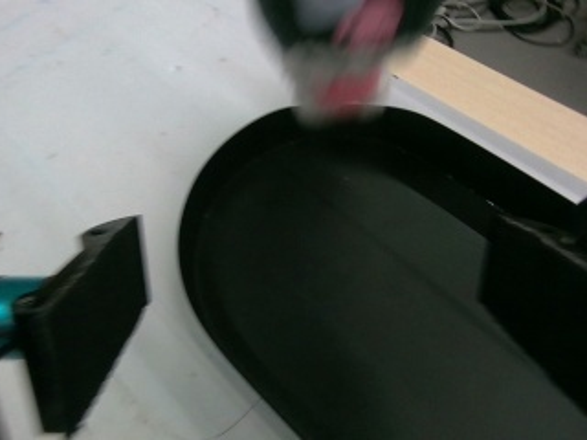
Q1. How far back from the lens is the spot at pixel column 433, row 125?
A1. 0.206 meters.

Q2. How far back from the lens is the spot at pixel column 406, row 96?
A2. 0.259 meters.

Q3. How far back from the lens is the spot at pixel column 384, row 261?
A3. 0.205 meters.

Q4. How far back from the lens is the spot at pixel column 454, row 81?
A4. 0.289 meters.

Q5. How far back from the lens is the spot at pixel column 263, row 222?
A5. 0.216 meters.

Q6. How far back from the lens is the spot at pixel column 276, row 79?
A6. 0.268 meters.

